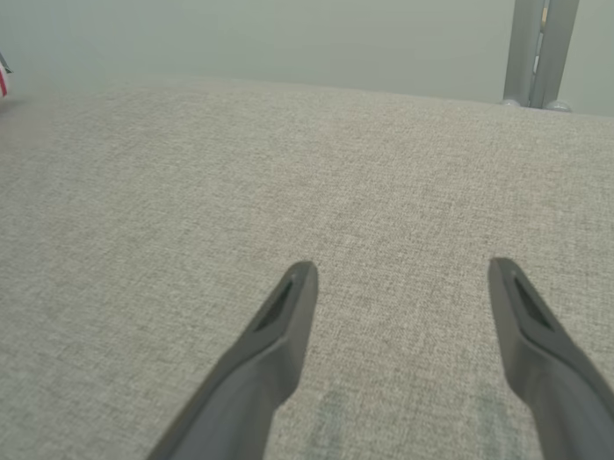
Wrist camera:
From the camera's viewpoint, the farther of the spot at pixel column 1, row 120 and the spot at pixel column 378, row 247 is the spot at pixel column 1, row 120.
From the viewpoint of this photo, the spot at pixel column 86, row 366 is 16 centimeters away.
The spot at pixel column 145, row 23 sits 76 centimeters from the camera.
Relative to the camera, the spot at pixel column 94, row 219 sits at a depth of 23 centimeters.
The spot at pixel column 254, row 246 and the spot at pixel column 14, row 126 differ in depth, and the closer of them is the spot at pixel column 254, row 246.
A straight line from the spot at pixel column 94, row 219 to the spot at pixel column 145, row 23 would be 65 centimeters long.
